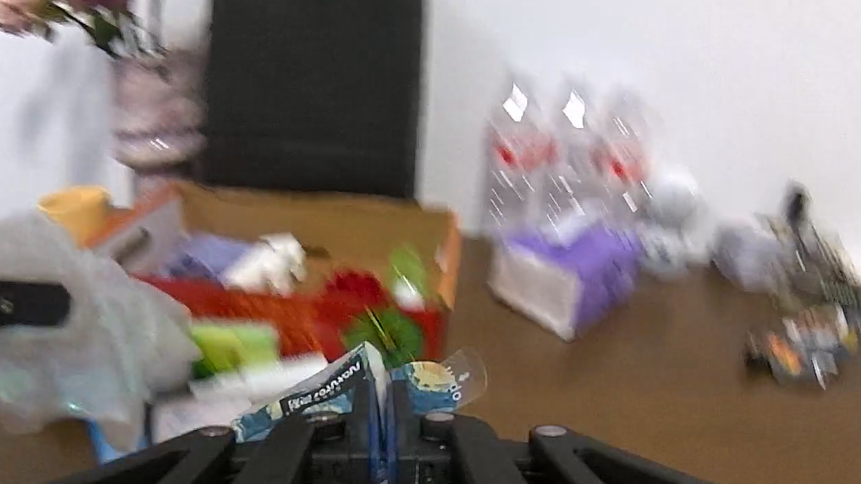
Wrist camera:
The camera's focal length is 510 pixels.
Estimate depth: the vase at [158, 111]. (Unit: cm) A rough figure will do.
Roughly 56 centimeters

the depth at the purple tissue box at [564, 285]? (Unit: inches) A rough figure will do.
Roughly 17 inches

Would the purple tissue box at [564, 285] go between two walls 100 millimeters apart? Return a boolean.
True

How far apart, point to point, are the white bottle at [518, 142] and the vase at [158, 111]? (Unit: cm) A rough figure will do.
Roughly 43 centimeters

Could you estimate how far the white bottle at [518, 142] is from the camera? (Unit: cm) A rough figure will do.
Roughly 56 centimeters

